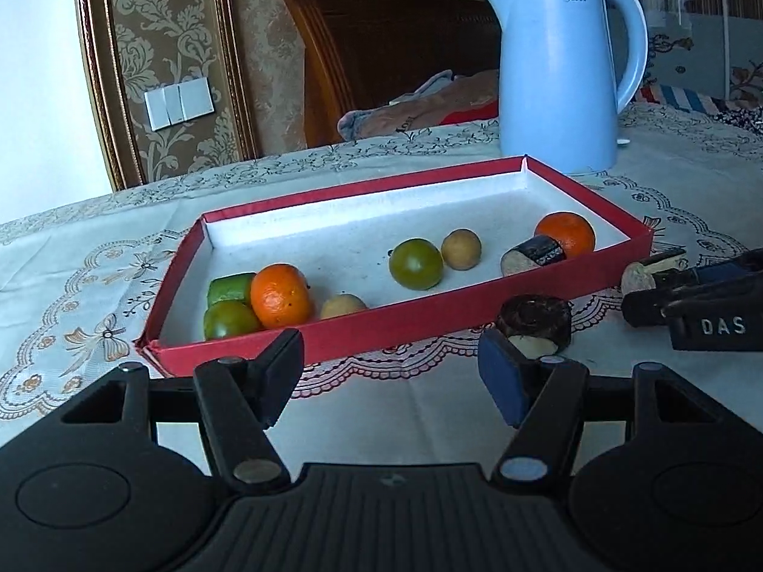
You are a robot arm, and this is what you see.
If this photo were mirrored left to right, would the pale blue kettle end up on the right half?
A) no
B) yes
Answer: A)
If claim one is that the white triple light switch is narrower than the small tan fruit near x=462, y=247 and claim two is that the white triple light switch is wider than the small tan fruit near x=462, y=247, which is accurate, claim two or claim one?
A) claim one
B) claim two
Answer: B)
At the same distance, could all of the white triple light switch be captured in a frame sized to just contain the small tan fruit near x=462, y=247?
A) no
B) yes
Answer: A)
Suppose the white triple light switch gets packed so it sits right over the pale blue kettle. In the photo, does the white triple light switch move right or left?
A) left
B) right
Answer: B)
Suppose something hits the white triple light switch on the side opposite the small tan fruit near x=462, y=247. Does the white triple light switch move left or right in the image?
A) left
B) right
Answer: B)
